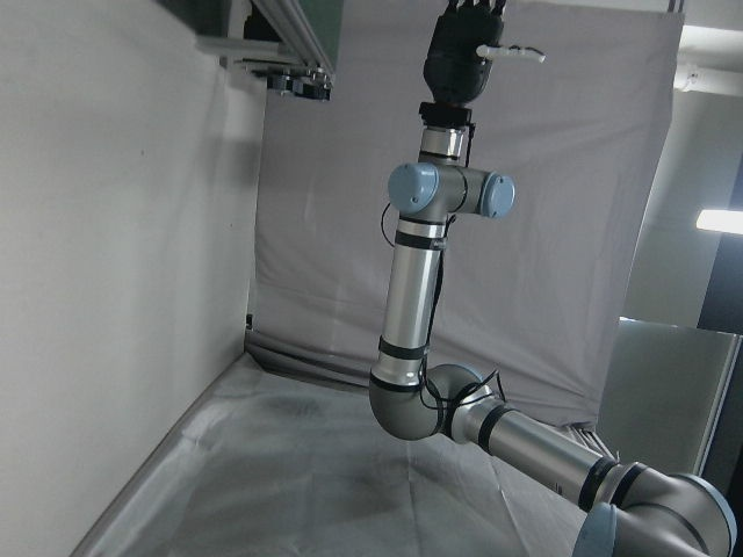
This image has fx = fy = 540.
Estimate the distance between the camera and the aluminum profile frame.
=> 64.7 cm
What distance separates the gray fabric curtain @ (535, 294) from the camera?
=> 133.4 cm
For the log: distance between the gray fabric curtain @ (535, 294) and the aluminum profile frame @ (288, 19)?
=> 92.4 cm
